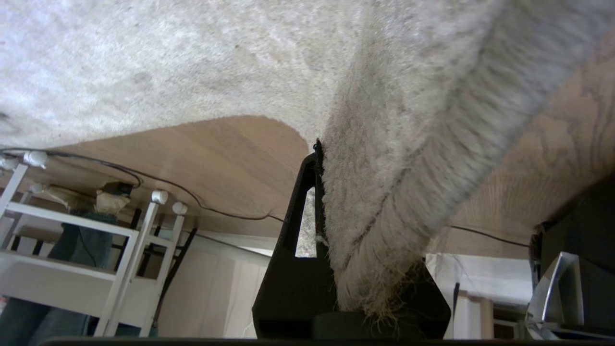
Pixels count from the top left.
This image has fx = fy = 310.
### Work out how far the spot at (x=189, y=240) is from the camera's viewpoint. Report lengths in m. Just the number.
1.641

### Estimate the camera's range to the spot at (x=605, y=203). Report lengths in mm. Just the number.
421

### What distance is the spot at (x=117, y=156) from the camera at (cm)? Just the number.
75.5

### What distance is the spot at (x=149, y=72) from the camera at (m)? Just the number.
0.393

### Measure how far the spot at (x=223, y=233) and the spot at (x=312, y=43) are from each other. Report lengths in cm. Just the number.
147.3

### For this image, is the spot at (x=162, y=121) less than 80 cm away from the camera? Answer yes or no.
yes

